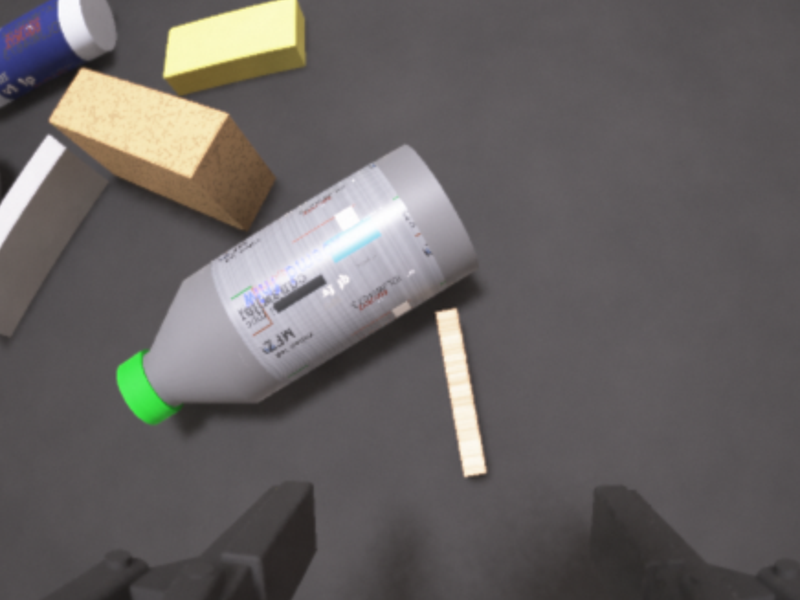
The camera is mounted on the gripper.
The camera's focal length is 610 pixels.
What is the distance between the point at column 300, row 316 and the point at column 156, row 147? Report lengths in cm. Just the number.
9.6
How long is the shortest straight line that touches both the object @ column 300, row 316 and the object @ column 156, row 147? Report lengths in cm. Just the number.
2.3
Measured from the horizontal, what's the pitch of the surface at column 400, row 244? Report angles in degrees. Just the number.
30
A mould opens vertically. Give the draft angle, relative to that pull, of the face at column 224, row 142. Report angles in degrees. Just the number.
1
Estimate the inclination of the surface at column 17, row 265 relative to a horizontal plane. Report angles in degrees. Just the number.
90
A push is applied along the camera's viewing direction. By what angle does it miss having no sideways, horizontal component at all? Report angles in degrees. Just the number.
16
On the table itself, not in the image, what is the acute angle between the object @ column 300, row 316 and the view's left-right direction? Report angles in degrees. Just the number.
30
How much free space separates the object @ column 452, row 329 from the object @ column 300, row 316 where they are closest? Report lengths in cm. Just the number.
0.6
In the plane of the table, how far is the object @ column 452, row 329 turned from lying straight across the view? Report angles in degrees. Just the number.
81
